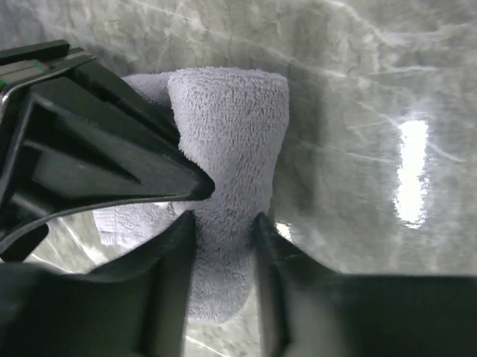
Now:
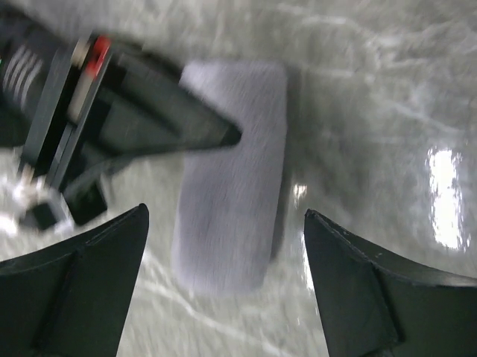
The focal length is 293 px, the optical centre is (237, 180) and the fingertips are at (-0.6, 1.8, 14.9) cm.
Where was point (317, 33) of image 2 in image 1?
[305, 16]
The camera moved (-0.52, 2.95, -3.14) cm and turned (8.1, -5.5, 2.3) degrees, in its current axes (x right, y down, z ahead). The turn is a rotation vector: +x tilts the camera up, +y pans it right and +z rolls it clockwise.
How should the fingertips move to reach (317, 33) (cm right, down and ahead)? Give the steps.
Same point in image 1: (305, 16)
Lens distortion: small
Corrected for the turn = (305, 16) rotated by (-8.1, 5.5, -2.3) degrees = (324, 60)
Shift in y = 60 − 33 = 27 px
Pixels from centre = 60 − 180 = -120 px
Depth = (focal length × move down − pixels from centre × move ahead) / shift = (293 × 2.95 − (-120) × (-3.14)) / 27 = (864.35 − 376.8) / 27 = 487.55 / 27 = 18.1 cm
Right of the camera ≈ 4.9 cm
Down from the camera ≈ -9.3 cm
Offset = (right, down, depth) − fingertips = (4.9, -9.3, 18.1) − (-0.6, 1.8, 14.9) = (5.5, -11.1, 3.2) cm
Between the fingers? no
